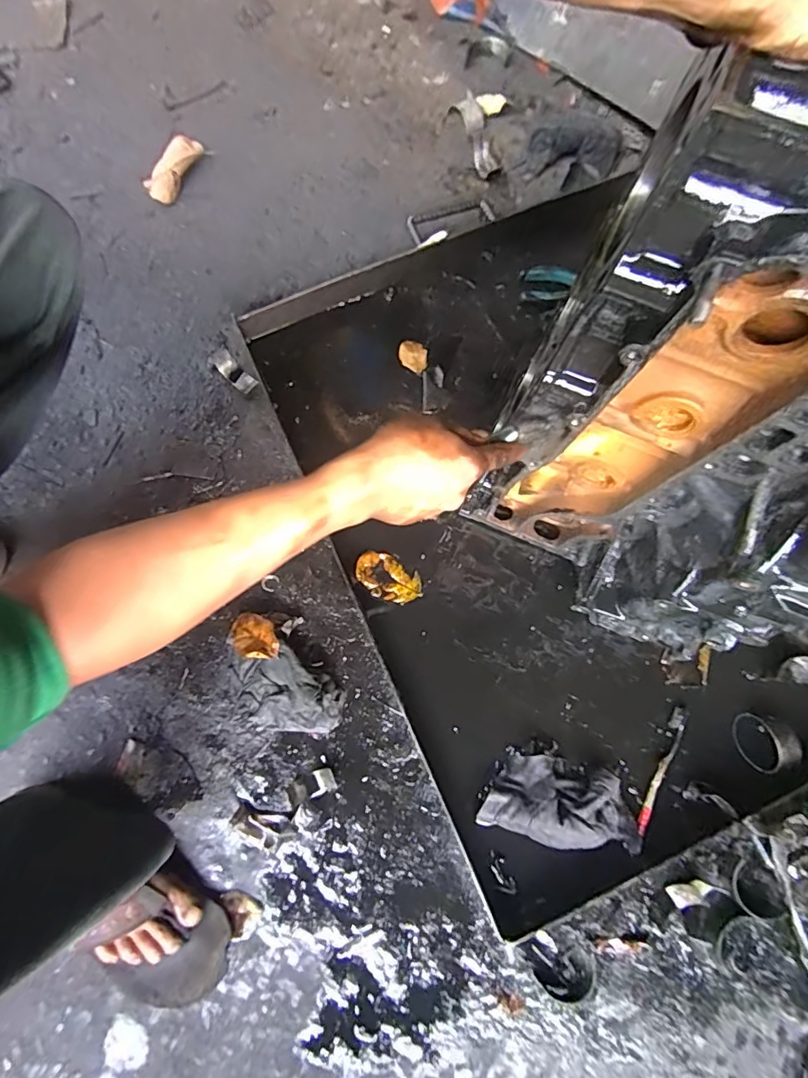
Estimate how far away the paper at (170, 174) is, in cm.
78.4
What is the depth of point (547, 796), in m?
0.54
